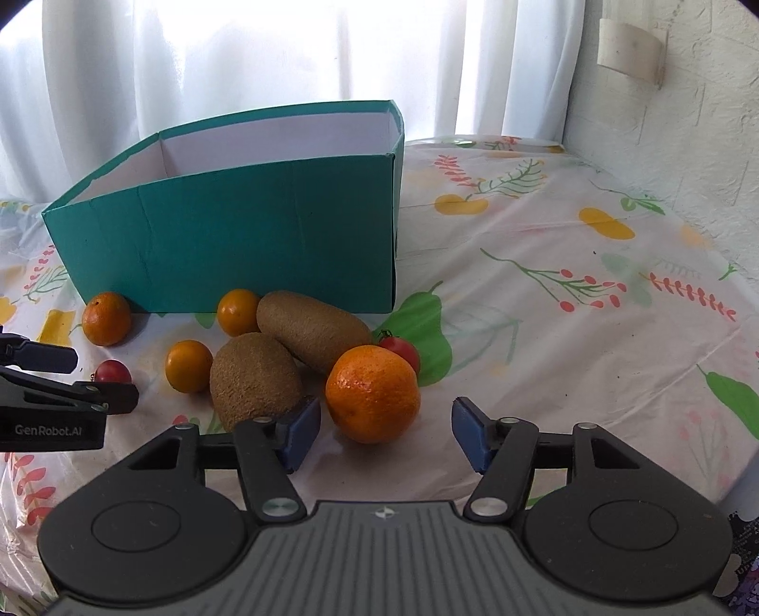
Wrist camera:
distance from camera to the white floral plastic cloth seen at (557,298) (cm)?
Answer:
25.5 cm
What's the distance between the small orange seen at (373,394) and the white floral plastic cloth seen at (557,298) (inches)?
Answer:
7.2 in
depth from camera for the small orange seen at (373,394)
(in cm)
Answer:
14.6 cm
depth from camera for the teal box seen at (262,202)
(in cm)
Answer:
18.2 cm
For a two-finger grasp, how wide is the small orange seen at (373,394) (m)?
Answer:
0.043 m
